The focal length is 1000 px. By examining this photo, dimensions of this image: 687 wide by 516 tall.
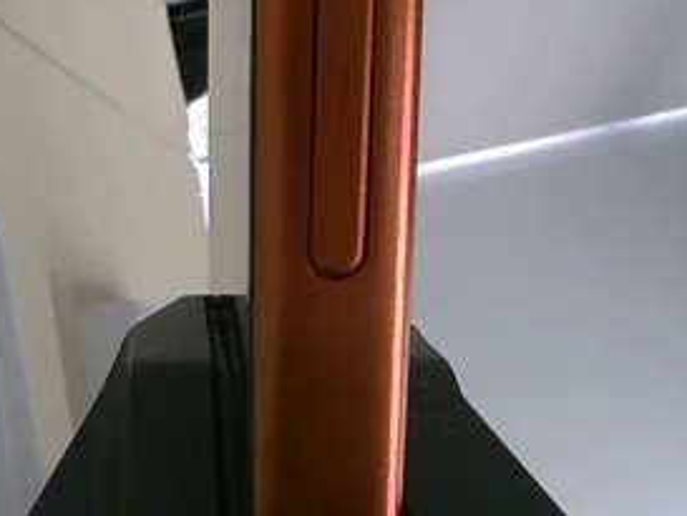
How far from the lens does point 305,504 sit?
0.200 feet

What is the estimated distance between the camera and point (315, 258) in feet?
0.197

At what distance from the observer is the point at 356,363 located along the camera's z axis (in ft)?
0.200

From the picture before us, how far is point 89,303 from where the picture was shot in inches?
15.68

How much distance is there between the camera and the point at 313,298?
0.060m

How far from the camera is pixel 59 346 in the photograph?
34.2 cm

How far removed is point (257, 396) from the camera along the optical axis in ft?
0.200

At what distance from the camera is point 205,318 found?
0.087 meters

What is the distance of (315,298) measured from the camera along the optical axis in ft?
0.198
